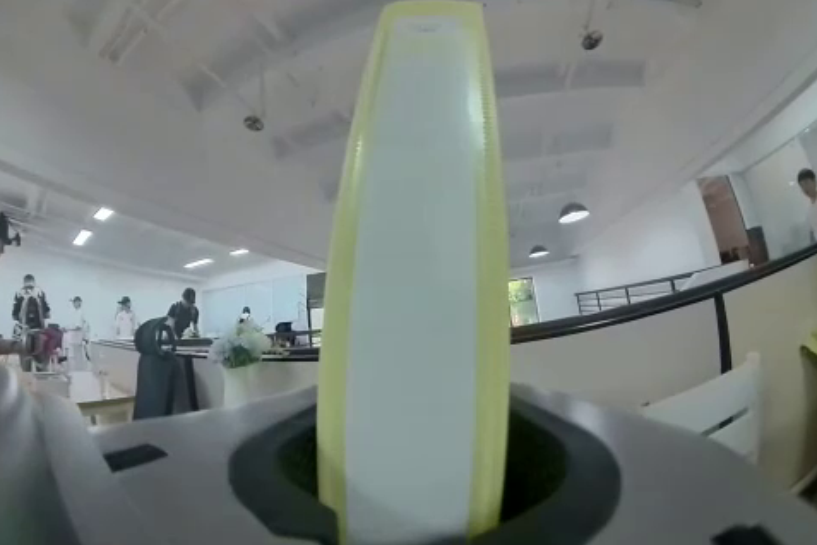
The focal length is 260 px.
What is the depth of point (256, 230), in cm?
332.7
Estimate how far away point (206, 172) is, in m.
2.481
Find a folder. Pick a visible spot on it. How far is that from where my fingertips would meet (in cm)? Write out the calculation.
Where the fingertips would meet: pixel (413, 374), depth ≈ 10.7 cm
Folder: pixel (405, 336), depth ≈ 5.7 cm
Forward = object depth − fingertip depth = 5.7 − 10.7 = -5.0 cm
Right of the fingertips ≈ 0.1 cm
Down from the fingertips ≈ -3.4 cm
Straight-line distance = √(forward² + right² + down²) = √((-5.0)² + 0.1² + (-3.4)²) = 6.0 cm
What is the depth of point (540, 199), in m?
5.055
